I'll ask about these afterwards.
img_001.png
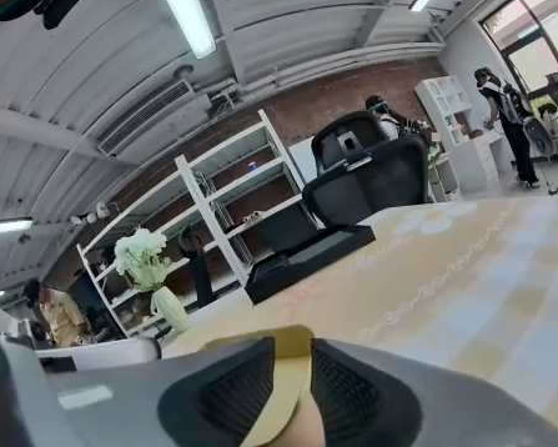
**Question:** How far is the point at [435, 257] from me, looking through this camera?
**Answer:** roughly 20 centimeters

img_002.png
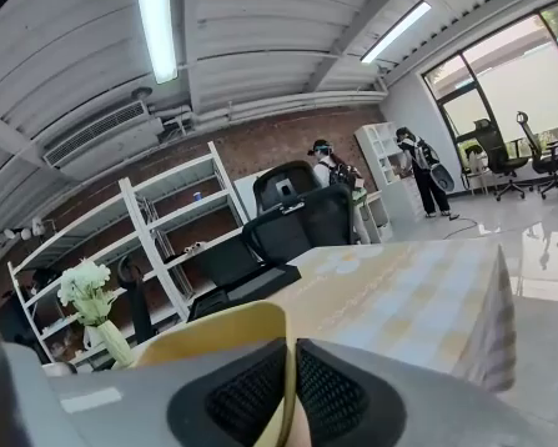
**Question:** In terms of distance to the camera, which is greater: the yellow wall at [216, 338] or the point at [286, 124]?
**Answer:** the point at [286, 124]

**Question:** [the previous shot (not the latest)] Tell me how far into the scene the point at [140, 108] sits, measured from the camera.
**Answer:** roughly 167 centimeters

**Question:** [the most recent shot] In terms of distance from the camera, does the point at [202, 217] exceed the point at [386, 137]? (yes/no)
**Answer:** no

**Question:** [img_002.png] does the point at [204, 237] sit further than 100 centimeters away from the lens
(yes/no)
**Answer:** yes

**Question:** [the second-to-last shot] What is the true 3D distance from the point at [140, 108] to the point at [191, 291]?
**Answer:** roughly 235 centimeters

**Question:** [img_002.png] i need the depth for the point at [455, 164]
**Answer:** roughly 269 centimeters

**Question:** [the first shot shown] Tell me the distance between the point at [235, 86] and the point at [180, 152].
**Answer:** roughly 116 centimeters

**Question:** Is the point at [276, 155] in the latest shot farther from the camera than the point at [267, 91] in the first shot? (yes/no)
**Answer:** yes

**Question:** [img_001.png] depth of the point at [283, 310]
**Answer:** roughly 29 centimeters

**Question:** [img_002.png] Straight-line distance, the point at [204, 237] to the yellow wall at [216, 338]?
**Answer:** roughly 239 centimeters

